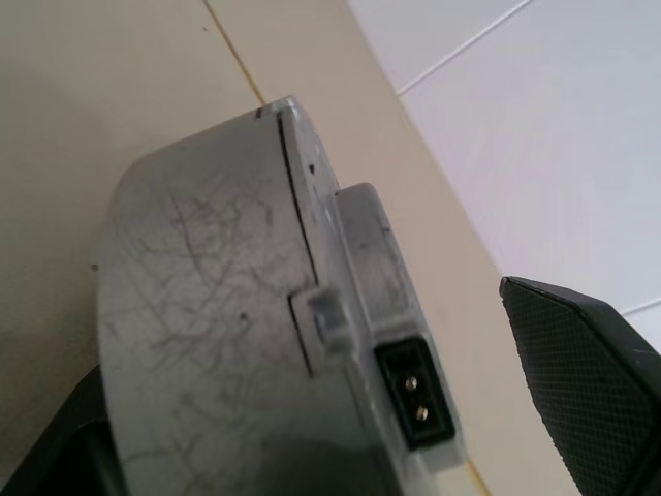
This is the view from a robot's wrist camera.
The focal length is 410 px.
- how long the small black two-pin socket seen at <415, 395> in real life
Use a full sentence.
- Along its longest axis, the small black two-pin socket seen at <415, 395> measures 0.016 meters.
- What's the range from the camera to the small black two-pin socket seen at <415, 395>? Use a full sentence.
- The distance between the camera and the small black two-pin socket seen at <415, 395> comes out to 0.062 meters.
